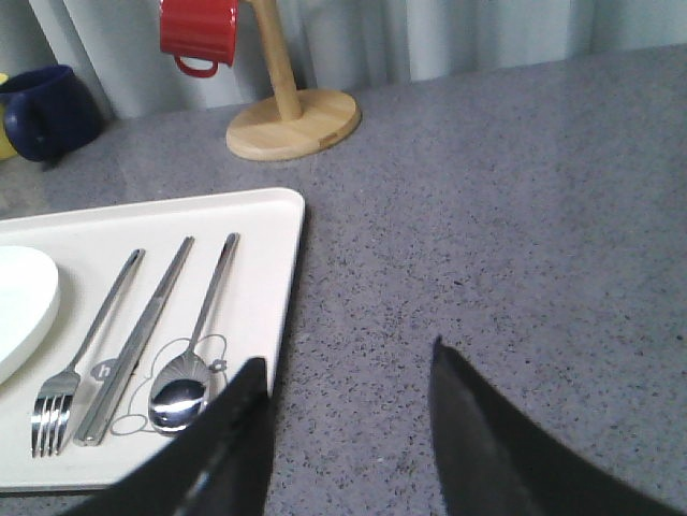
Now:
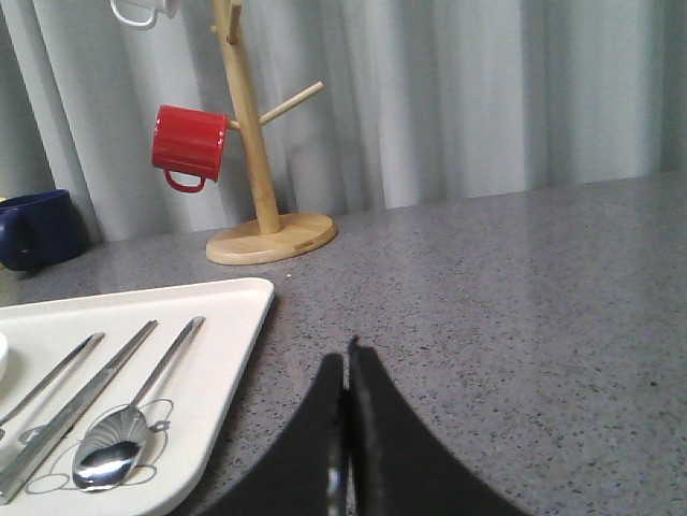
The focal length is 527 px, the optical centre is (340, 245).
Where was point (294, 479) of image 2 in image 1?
on the gripper
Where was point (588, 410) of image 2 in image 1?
[615, 365]
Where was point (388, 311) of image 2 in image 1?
[420, 233]
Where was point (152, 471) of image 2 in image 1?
hidden
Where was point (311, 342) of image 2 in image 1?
[347, 270]
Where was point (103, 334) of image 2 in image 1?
[143, 252]
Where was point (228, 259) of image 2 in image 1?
[251, 154]
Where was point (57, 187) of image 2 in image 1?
[58, 62]
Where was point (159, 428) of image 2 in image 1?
[217, 368]
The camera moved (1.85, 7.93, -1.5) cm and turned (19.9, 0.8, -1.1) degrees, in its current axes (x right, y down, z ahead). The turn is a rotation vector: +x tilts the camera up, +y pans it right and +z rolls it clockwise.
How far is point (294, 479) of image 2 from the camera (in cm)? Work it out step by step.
In image 1: it moves with the camera, so can't triangulate
Depth ≈ 6.9 cm
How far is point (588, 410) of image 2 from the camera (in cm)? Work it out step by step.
In image 1: (615, 365)
Lens distortion: small
Corrected for the turn = (615, 365) rotated by (-19.9, -0.8, 1.1) degrees = (644, 588)
Shift in y = 588 − 410 = 178 px
Pixels from centre = 588 − 245 = 343 px
Depth = (focal length × move down − pixels from centre × move ahead) / shift = (527 × 7.93 − 343 × (-1.5)) / 178 = (4179.11 − (-514.5)) / 178 = 4693.61 / 178 = 26.4 cm
